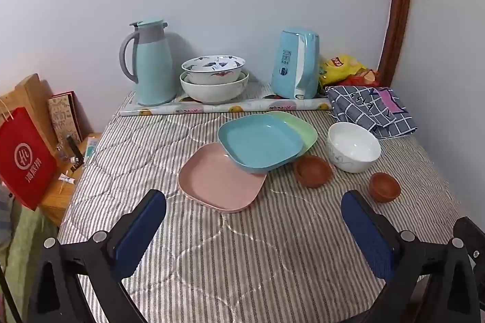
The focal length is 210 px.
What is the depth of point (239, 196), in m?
0.34
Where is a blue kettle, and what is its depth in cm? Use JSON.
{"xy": [152, 76], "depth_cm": 51.1}
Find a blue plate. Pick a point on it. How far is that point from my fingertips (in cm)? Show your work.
Where the fingertips would meet: pixel (254, 186), depth ≈ 13.1 cm
Blue plate: pixel (260, 143), depth ≈ 40.8 cm
Forward = object depth - fingertip depth = 40.8 - 13.1 = 27.7 cm
Right of the fingertips ≈ 1.2 cm
Down from the fingertips ≈ -1.2 cm
Distance = √(forward² + right² + down²) = √(27.7² + 1.2² + (-1.2)²) = 27.8 cm
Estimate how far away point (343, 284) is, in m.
0.22
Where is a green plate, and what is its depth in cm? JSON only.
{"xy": [305, 130], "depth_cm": 47.6}
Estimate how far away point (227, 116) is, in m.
0.54
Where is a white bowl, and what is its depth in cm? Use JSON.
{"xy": [353, 149], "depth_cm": 43.1}
